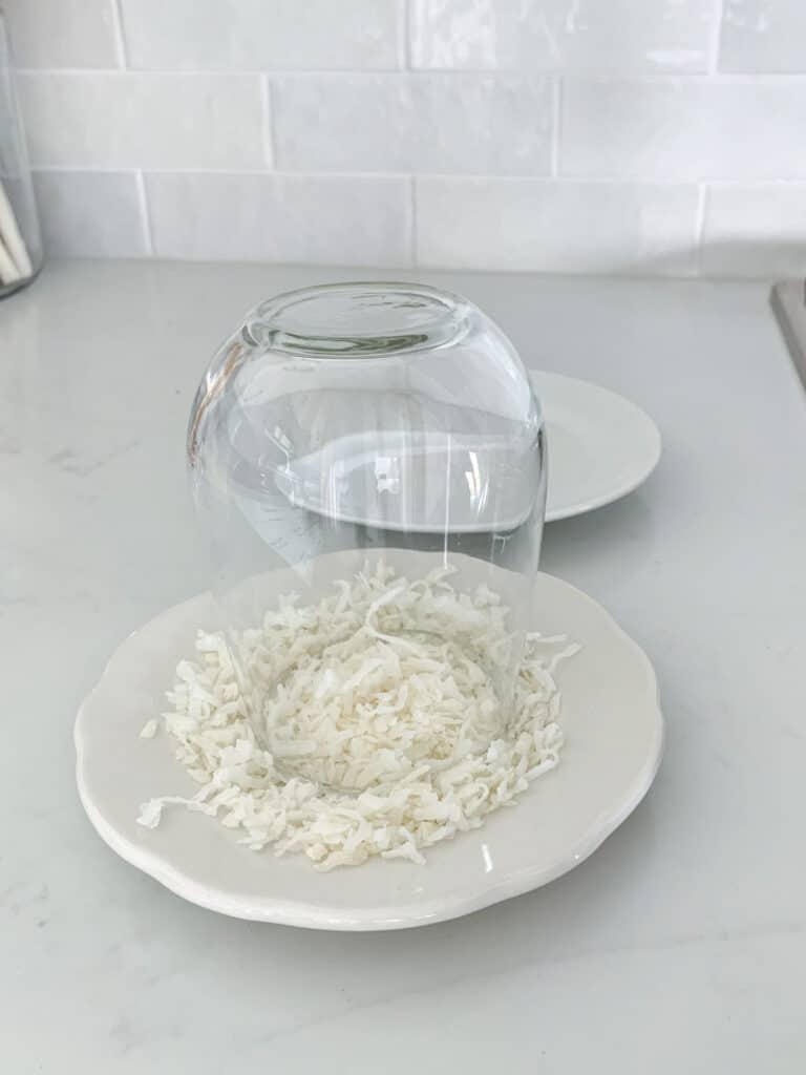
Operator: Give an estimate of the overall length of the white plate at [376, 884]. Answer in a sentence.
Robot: In real life, the white plate at [376, 884] is about 196 mm long.
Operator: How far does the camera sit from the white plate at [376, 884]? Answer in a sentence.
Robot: The camera sees the white plate at [376, 884] at a depth of 618 mm.
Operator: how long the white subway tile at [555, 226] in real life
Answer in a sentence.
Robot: The real-world length of the white subway tile at [555, 226] comes to approximately 176 mm.
